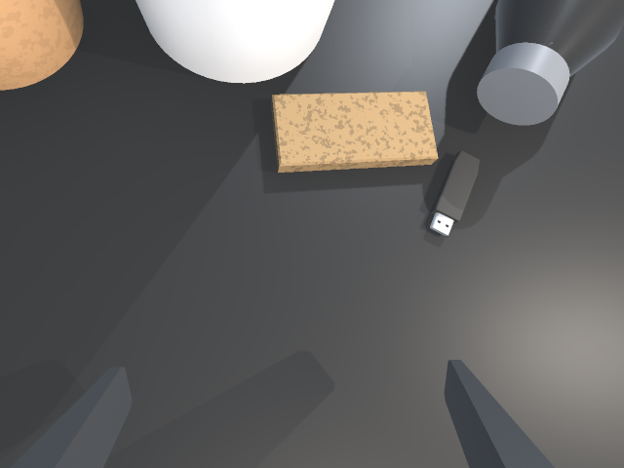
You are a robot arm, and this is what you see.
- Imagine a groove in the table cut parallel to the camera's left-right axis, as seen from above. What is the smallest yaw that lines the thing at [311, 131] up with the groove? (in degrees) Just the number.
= 6
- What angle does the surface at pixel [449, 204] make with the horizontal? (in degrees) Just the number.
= 0
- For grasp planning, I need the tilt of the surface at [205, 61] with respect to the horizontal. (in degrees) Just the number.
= 85
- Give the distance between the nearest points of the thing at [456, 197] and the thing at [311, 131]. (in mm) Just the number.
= 7
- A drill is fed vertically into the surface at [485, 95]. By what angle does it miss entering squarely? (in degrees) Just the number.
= 90
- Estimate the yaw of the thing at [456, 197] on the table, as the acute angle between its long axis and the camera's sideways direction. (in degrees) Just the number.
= 65
